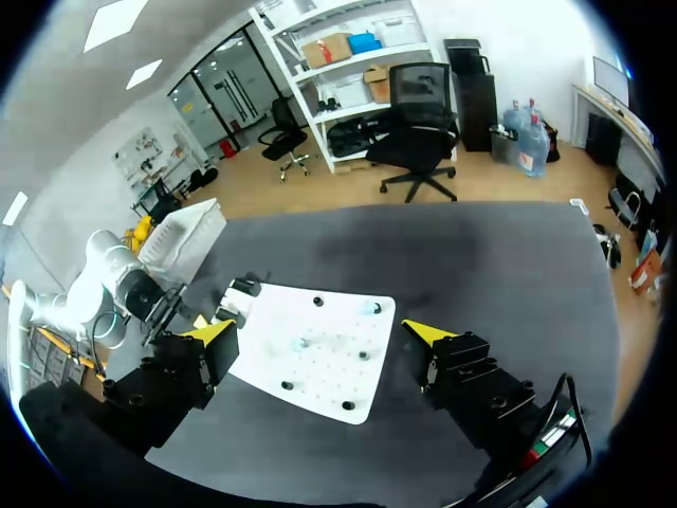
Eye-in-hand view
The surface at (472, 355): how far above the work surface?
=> Its height is 17.0 centimeters.
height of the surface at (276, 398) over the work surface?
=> Its height is 0.0 centimeters.
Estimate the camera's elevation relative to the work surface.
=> The camera is at 25.9 centimeters.
